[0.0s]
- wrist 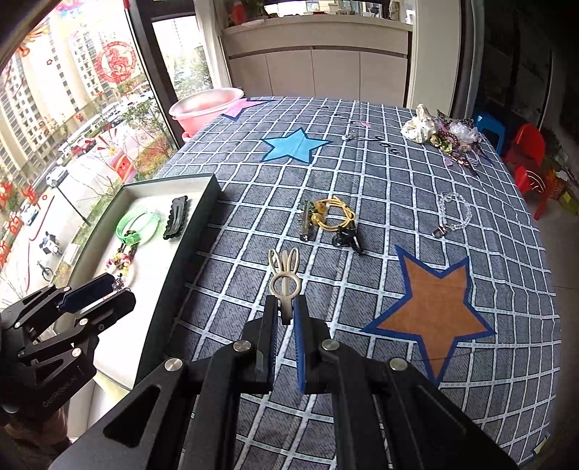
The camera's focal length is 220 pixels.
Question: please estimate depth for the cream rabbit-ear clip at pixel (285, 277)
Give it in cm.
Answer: 13.6 cm.

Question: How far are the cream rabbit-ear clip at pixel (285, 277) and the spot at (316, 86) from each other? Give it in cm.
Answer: 144.7 cm.

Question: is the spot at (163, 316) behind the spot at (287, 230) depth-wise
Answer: Nope.

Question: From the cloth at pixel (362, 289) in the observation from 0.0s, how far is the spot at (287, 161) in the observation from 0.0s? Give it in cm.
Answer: 23.6 cm.

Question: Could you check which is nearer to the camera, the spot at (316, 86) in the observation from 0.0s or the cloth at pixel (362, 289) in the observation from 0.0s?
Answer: The cloth at pixel (362, 289) in the observation from 0.0s.

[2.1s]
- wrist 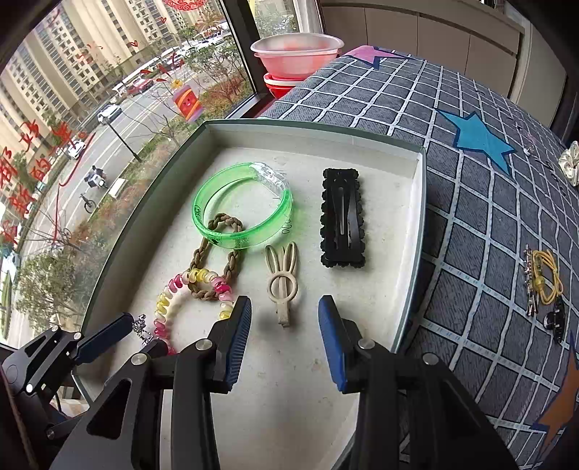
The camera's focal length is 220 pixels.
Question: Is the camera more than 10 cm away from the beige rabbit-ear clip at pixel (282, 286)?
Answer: Yep.

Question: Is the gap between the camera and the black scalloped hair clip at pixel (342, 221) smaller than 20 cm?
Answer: Yep.

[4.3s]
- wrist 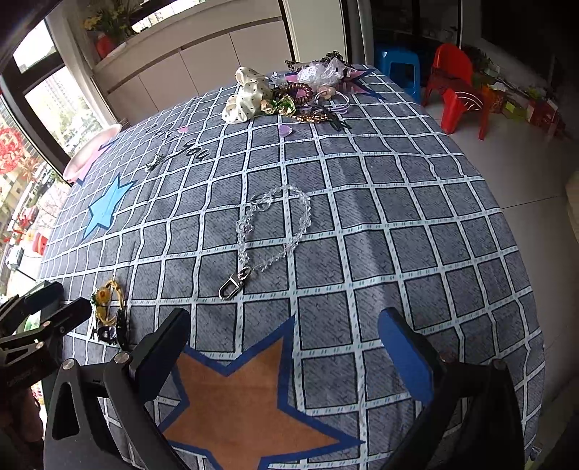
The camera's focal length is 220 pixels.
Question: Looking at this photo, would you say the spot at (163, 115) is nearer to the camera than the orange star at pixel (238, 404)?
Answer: Nope.

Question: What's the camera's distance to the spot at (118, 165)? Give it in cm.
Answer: 31.3 cm.

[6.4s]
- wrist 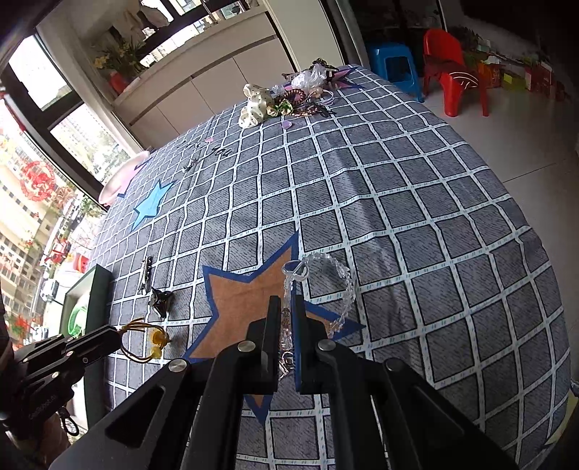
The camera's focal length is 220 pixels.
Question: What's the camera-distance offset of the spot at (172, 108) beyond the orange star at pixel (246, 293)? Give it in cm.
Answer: 90.6 cm.

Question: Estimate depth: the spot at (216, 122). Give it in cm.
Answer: 45.0 cm.

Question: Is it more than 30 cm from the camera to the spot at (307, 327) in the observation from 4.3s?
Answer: Nope.

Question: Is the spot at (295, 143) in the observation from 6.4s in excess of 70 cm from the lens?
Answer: Nope.

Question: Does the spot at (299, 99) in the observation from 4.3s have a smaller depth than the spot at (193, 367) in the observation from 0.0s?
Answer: Nope.

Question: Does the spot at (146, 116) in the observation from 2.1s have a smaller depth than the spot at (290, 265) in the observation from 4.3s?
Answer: Nope.

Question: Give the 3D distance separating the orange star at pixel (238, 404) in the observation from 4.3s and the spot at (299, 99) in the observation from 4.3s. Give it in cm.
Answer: 34.4 cm.

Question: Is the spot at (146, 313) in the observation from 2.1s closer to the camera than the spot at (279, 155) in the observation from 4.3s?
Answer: Yep.

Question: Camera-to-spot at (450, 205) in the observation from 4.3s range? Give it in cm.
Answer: 16.3 cm.

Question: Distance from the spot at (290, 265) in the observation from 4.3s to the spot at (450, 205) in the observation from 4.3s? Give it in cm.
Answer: 16.0 cm.

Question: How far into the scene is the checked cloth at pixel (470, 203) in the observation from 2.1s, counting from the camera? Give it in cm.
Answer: 13.6 cm.

